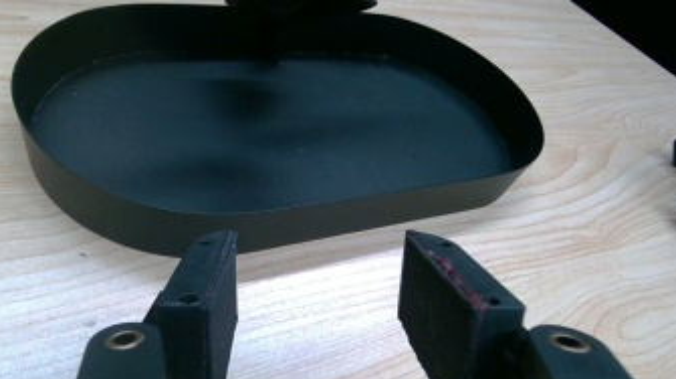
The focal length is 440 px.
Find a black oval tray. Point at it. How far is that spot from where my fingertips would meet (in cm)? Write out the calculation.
Where the fingertips would meet: at (316, 271), depth ≈ 11.4 cm
Black oval tray: at (333, 128), depth ≈ 26.1 cm
Forward = object depth − fingertip depth = 26.1 − 11.4 = 14.7 cm
Right of the fingertips ≈ 2.3 cm
Down from the fingertips ≈ -7.6 cm
Distance = √(forward² + right² + down²) = √(14.7² + 2.3² + (-7.6)²) = 16.7 cm
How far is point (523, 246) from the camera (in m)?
0.244
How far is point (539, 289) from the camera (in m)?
0.226
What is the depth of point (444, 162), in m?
0.270
